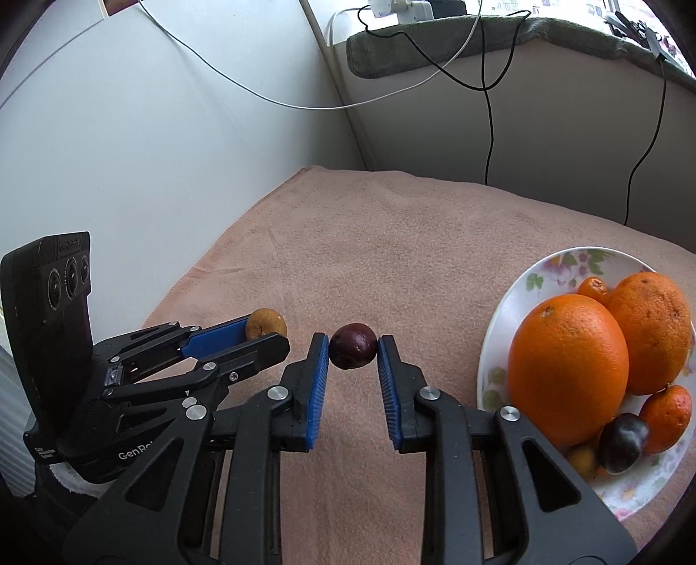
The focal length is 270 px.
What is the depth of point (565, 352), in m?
0.07
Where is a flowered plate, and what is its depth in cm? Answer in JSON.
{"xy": [557, 275], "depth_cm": 13.7}
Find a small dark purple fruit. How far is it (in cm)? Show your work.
Location: (353, 342)
Endpoints: (348, 324), (357, 368)
Span in pixels = √((357 - 348)² + (368 - 324)²) = 45 px
Real span ≈ 2.1 cm
Distance = focal length × real span / span in pixels = 270 × 2.1 / 45 = 12.6 cm
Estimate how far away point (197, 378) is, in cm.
10.3
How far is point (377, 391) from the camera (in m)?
0.16
